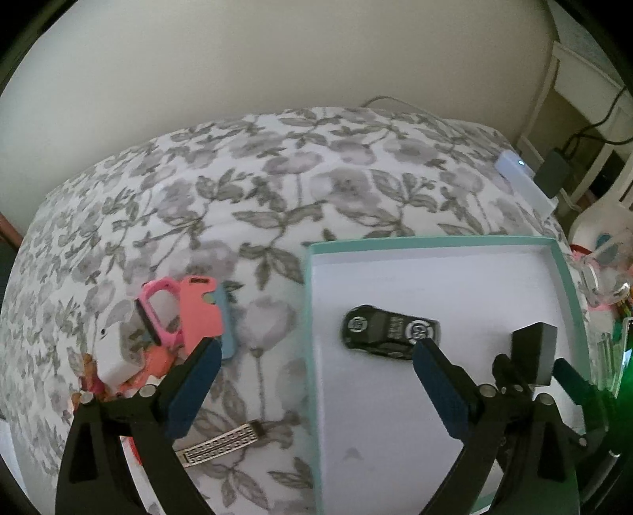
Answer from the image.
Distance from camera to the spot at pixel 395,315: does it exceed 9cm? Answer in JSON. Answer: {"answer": true}
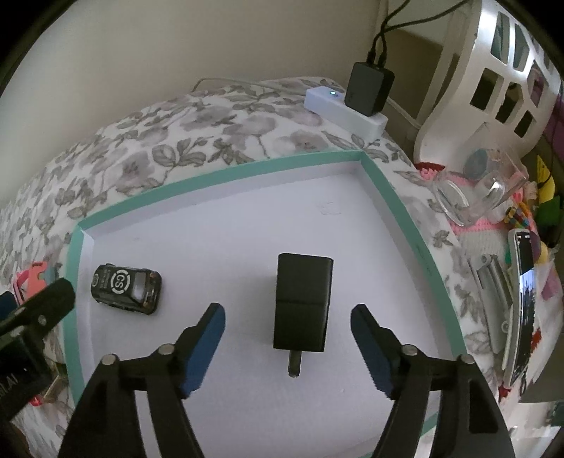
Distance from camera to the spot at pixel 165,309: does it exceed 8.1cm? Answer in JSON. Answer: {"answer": true}
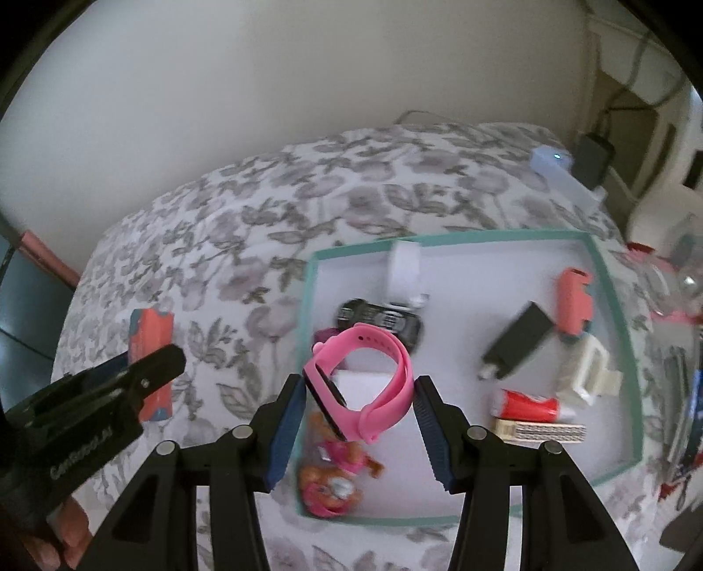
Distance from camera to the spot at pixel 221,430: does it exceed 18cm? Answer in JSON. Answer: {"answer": true}
